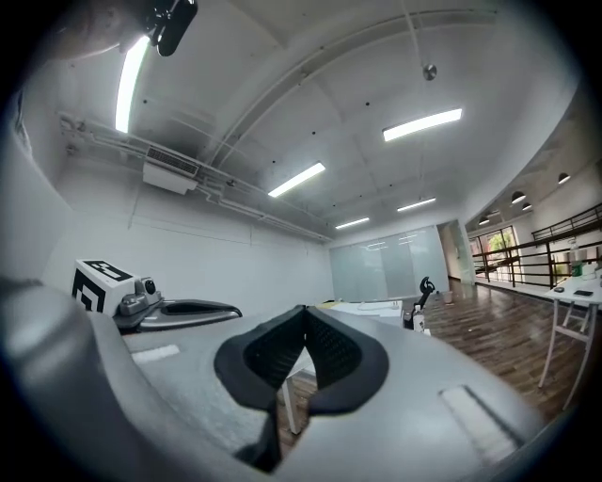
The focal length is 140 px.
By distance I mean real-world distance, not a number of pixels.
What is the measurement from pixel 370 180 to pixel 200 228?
13.785 ft

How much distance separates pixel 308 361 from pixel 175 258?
105.97 inches

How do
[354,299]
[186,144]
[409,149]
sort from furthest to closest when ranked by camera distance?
[354,299] → [409,149] → [186,144]

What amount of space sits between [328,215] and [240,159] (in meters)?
3.460

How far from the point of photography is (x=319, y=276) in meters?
4.884

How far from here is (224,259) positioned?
2655 mm

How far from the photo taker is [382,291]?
14.266ft

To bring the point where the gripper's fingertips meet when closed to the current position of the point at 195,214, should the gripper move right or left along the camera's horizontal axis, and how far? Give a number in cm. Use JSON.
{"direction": "left", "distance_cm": 216.1}

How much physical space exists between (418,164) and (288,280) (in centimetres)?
462.4

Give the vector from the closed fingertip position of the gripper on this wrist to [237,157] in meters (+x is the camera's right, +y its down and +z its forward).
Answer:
(-1.301, -1.625, 2.280)

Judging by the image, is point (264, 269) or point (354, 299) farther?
point (354, 299)

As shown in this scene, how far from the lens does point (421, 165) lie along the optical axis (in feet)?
8.973

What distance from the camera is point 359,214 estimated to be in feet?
16.832

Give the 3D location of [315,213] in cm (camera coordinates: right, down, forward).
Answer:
(42.3, -90.5, 511.2)

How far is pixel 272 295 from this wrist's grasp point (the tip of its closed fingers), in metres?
3.553

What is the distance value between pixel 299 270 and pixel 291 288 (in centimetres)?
63.8

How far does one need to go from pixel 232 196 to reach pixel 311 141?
195.3cm

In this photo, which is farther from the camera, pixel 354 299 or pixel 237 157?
pixel 354 299

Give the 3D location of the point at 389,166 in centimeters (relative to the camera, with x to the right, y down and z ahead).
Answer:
(210.1, -175.5, 291.0)

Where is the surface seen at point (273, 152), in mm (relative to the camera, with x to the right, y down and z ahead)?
(-591, -1641, 2411)

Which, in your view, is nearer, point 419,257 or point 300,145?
point 300,145

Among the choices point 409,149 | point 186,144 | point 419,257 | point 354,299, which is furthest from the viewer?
point 354,299

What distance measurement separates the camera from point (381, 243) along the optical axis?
4643 mm

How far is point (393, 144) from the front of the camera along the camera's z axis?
2.278 m

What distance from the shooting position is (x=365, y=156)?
265.7cm

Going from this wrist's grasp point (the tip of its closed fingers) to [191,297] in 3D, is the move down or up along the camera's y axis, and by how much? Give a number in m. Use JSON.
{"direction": "down", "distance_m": 1.003}

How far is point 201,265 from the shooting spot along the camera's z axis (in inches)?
89.73
